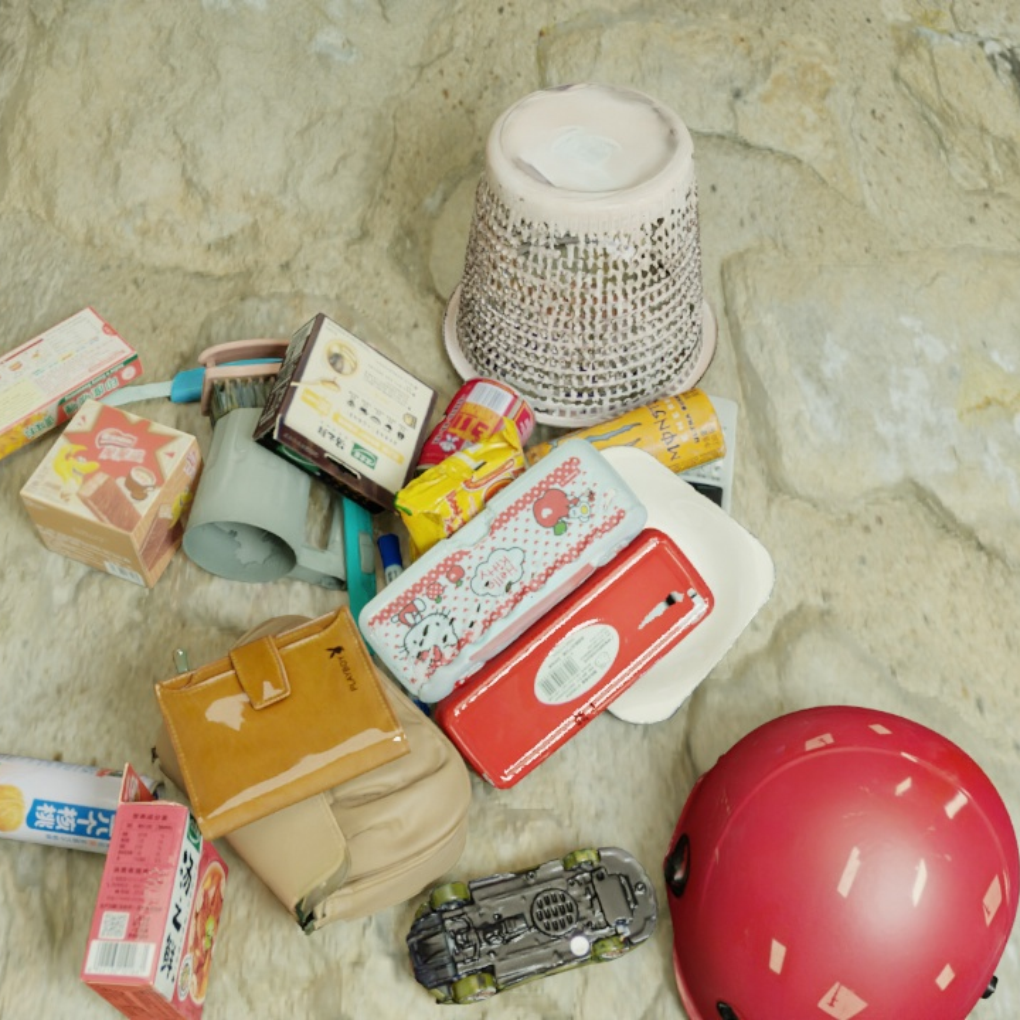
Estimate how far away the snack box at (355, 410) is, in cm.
94.0
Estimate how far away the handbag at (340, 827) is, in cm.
83.0
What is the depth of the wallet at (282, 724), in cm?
78.7
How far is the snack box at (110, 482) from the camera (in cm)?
95.3
